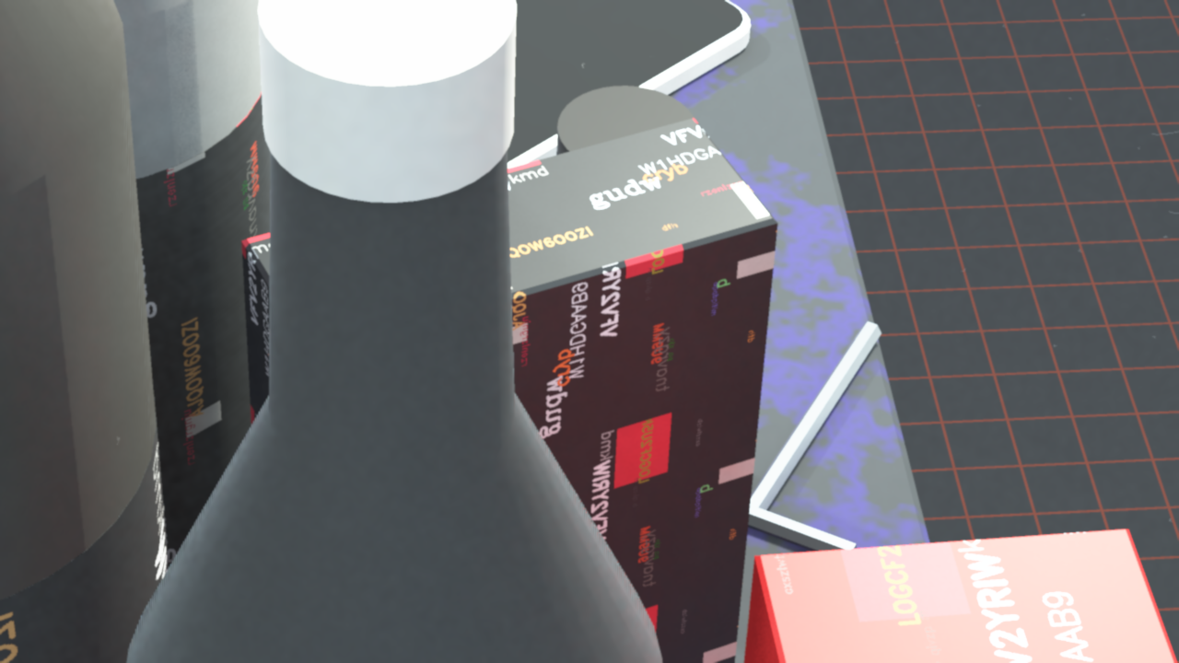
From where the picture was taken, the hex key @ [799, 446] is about 73.4cm away.
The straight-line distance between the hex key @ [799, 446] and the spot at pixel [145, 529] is 25.5cm.
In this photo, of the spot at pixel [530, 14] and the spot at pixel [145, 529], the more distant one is the spot at pixel [530, 14].
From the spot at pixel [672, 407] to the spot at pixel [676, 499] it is 2.5cm.
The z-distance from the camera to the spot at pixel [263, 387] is 56.0cm.
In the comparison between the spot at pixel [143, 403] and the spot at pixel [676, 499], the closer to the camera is the spot at pixel [143, 403].
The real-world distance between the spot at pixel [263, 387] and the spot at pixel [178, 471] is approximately 7.0cm.
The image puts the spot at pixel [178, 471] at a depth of 62.3cm.
